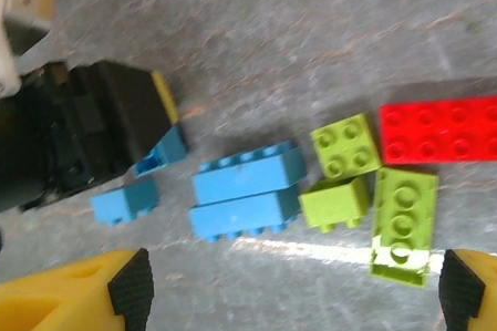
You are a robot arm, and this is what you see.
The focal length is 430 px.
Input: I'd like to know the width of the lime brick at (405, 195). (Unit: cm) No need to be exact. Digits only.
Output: 3
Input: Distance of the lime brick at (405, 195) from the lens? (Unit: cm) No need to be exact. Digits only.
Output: 24
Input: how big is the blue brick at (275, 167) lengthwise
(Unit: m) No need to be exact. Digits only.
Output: 0.07
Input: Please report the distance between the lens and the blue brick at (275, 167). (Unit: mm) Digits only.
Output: 246
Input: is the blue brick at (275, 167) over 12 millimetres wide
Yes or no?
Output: Yes
